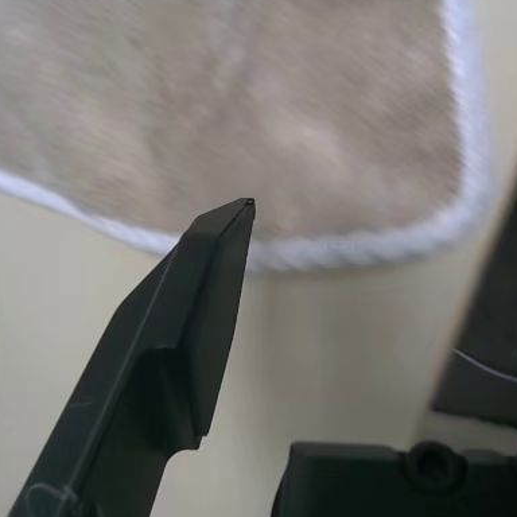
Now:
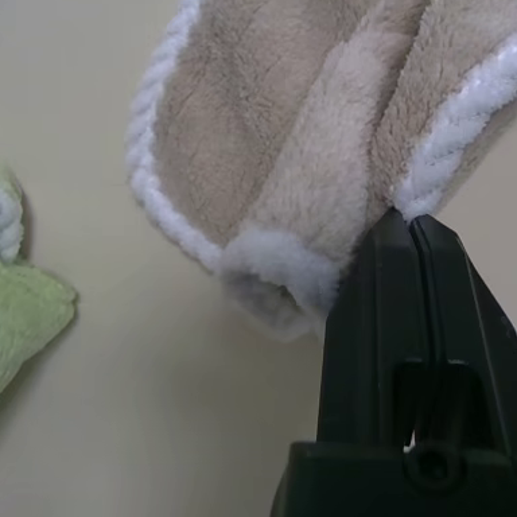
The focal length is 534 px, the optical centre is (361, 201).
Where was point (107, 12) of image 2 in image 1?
out of view
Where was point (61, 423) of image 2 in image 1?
out of view
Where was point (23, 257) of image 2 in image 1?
out of view
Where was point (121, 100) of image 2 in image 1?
out of view
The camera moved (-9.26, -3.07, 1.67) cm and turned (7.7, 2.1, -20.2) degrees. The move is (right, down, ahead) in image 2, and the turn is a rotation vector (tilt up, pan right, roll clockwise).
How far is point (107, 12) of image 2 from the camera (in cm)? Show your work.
In image 1: out of view, so can't triangulate
Estimated depth: about 17.7 cm
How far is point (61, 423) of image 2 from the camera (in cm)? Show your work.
In image 1: out of view, so can't triangulate
Estimated depth: about 21.1 cm
